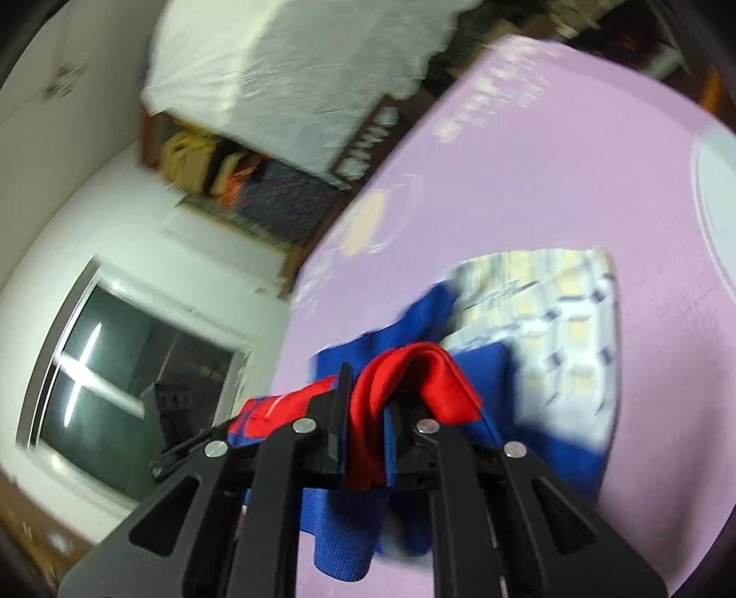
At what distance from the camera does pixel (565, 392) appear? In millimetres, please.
120 millimetres
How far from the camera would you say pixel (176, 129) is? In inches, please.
44.2 inches
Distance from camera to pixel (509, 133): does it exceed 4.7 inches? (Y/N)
Y
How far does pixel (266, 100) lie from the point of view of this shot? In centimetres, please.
85.6 centimetres
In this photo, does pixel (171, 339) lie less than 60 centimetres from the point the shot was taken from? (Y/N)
N
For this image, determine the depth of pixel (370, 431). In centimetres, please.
8.7 centimetres
